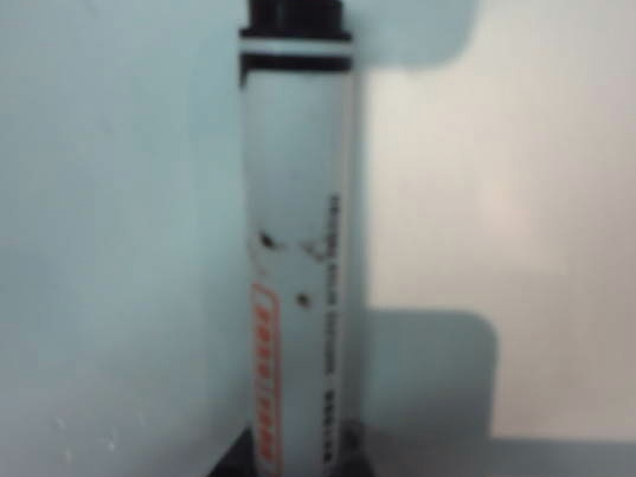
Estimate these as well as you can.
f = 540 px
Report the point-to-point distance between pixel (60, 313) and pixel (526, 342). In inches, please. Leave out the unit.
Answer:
3
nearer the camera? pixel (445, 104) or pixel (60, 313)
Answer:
pixel (445, 104)
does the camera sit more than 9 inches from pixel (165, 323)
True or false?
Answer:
false
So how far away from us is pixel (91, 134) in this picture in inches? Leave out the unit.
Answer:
4
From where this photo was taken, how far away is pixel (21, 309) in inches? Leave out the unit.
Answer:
4
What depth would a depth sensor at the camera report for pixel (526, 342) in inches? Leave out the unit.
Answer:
4
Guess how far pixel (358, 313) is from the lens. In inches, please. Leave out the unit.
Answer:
4
